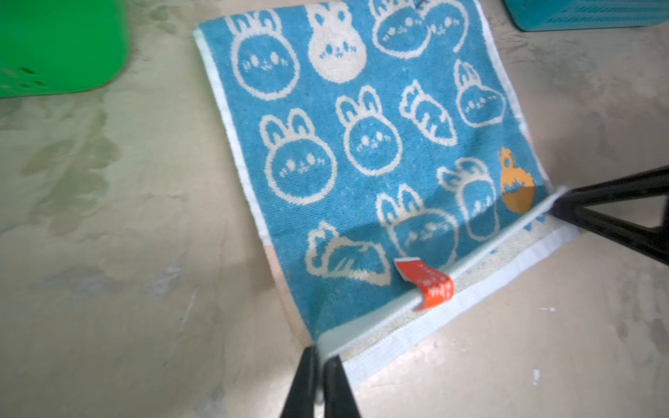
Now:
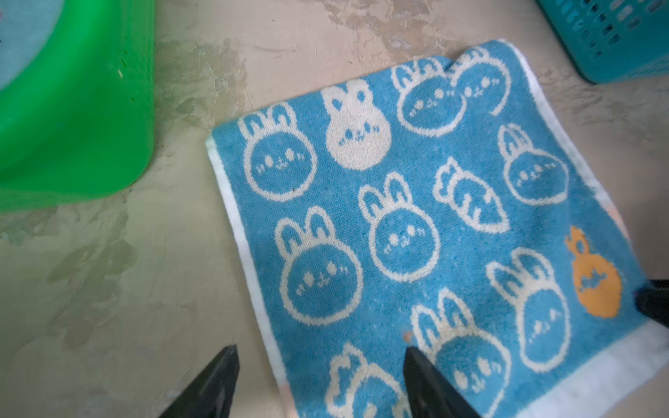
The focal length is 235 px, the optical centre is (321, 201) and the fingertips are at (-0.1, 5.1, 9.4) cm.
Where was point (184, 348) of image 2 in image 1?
[179, 232]
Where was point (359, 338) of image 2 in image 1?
[333, 216]
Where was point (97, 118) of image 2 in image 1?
out of view
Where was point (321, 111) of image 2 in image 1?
[304, 23]
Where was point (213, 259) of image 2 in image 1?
[200, 156]
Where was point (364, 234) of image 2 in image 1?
[339, 135]
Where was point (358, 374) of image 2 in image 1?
[331, 243]
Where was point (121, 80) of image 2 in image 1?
out of view
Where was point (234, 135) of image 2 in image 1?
[221, 29]
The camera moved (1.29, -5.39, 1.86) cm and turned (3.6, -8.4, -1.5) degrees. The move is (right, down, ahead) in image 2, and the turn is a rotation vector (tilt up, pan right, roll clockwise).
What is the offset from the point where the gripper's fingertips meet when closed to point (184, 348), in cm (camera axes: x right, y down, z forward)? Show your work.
Match in image 1: (179, 232)
Lens distortion: small
Corrected for the turn = (179, 232) rotated by (-3.6, 8.4, 1.5) degrees = (221, 241)
Parallax in y = 241 - 348 = -107 px
Pixels from centre = 241 - 201 = 40 px
Depth = (focal length * move down - pixels from centre * move ahead) / parallax = (235 * (-5.39) - 40 * 1.86) / (-107) = (-1266.65 - 74.4) / (-107) = -1341.05 / (-107) = 12.5 cm
Right of the camera ≈ -7.3 cm
Down from the camera ≈ 7.3 cm
Offset = (right, down, depth) - fingertips = (-7.3, 7.3, 12.5) - (-0.1, 5.1, 9.4) = (-7.2, 2.2, 3.1) cm
Is that point where the fingertips would close? no
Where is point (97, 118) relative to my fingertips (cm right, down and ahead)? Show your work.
Match in image 1: out of view, so can't triangulate
Estimated depth ≈ 10.2 cm
Right of the camera ≈ -9.7 cm
Down from the camera ≈ -3.4 cm
Offset = (right, down, depth) - fingertips = (-9.7, -3.4, 10.2) - (-0.1, 5.1, 9.4) = (-9.6, -8.5, 0.8) cm
Is that point where the fingertips would close? no
